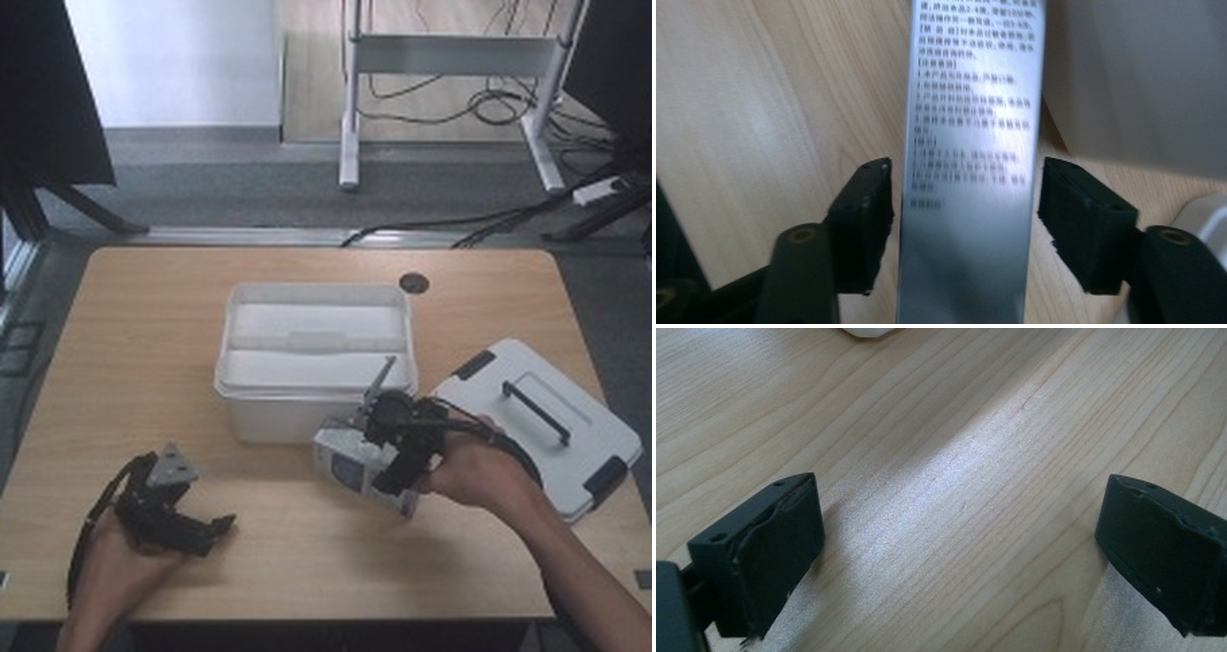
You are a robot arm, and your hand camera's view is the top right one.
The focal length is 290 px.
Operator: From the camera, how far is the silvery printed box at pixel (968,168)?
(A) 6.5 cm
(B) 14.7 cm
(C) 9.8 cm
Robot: C
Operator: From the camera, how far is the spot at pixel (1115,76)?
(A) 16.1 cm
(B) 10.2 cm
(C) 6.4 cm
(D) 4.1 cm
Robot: B
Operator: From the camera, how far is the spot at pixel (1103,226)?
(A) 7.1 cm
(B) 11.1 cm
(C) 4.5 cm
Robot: A
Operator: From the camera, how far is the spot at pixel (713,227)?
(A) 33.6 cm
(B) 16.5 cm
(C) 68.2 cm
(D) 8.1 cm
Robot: B
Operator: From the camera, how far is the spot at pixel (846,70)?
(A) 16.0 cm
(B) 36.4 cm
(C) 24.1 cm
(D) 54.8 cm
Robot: A
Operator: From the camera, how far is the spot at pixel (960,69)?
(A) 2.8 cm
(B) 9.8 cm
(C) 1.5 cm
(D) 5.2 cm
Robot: B
